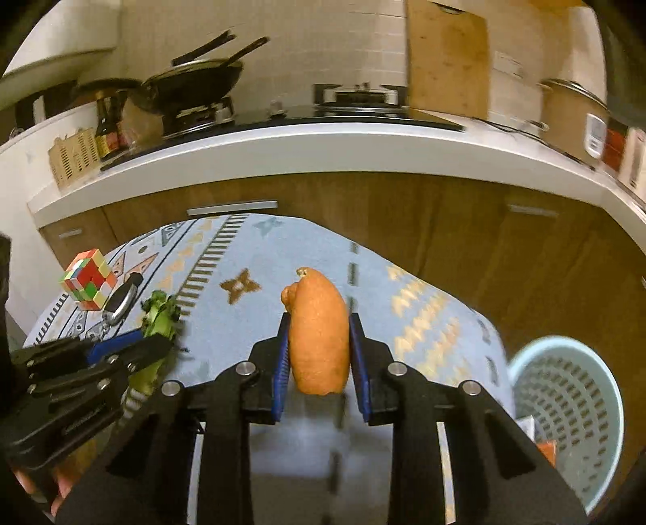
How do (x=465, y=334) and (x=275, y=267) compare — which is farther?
(x=275, y=267)

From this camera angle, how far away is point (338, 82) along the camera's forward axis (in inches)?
26.18

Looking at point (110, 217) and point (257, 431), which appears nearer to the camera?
point (257, 431)

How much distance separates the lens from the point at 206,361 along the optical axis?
166 mm

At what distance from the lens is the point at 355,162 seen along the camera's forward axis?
0.934ft

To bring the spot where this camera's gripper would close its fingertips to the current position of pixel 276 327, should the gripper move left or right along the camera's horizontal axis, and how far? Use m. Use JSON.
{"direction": "left", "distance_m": 0.036}

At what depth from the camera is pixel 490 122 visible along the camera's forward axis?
25.42 inches

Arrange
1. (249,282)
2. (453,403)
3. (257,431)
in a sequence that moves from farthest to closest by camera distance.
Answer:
(249,282), (257,431), (453,403)

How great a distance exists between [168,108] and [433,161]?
56.4cm

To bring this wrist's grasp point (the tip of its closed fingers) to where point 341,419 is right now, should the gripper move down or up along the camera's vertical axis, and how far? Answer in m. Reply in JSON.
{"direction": "down", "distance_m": 0.058}

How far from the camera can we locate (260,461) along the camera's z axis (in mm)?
109

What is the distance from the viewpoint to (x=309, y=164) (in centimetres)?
28.8

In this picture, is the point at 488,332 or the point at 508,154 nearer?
the point at 488,332

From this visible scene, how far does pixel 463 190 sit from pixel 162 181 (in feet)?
1.447

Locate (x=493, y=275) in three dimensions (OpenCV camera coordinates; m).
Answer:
(0.344, 0.026, 0.412)

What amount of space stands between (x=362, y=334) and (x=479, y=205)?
33.9 centimetres

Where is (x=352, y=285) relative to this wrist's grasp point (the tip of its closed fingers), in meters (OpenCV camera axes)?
(0.025, -0.017, 0.082)

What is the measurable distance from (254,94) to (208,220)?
2.061 feet

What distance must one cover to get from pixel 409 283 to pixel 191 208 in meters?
0.323

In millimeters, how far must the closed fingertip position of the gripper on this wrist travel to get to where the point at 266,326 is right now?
75

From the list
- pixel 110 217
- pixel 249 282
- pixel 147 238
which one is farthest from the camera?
pixel 110 217

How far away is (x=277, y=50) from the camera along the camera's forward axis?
58.7cm

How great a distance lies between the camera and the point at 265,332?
0.184 metres

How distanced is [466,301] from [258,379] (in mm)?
508

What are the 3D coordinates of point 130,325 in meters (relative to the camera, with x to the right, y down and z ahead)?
(-0.195, 0.064, 0.193)

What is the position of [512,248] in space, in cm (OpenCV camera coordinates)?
(35.8, -2.7, 36.7)

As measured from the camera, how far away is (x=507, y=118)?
0.638 meters
